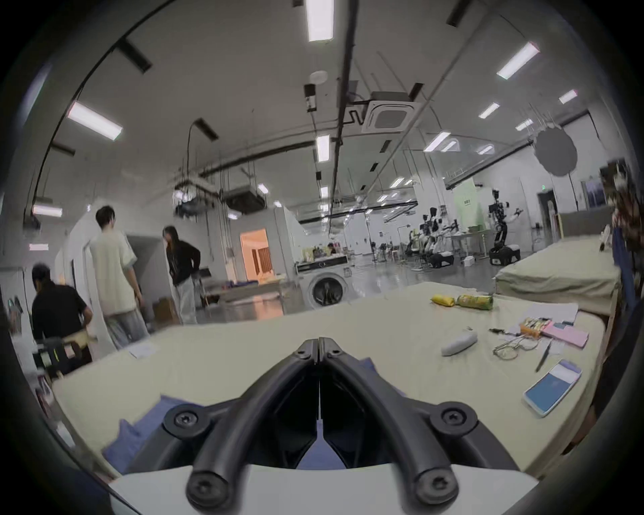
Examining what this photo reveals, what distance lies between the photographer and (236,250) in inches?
276.35

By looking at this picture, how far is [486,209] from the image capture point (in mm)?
3670

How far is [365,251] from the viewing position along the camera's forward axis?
8158 millimetres

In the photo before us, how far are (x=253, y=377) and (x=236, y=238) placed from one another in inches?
289.99

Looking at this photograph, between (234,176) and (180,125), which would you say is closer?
(180,125)

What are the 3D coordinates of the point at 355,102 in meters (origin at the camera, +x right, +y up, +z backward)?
(0.607, 2.876, -2.726)

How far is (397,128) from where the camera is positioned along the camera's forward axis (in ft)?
10.85

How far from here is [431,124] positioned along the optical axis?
5724mm

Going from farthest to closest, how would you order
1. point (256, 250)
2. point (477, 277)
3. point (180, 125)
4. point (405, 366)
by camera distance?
point (256, 250), point (180, 125), point (477, 277), point (405, 366)

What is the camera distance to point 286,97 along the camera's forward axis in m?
3.98

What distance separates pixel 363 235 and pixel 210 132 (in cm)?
712.5

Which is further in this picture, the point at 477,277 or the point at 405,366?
the point at 477,277

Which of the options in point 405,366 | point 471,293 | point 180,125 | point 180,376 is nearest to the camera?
point 405,366

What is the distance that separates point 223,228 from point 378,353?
7307 mm

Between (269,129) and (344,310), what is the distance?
646.1 cm

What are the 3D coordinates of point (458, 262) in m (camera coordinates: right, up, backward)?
(3.610, -0.124, -4.231)

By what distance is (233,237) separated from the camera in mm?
7016

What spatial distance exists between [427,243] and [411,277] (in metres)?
1.70

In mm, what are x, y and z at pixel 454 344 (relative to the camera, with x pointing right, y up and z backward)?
(339, -223, -380)

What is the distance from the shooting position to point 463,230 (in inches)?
167.18

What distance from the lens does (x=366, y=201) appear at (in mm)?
8366

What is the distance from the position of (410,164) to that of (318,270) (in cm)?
688.3

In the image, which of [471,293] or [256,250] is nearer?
[471,293]
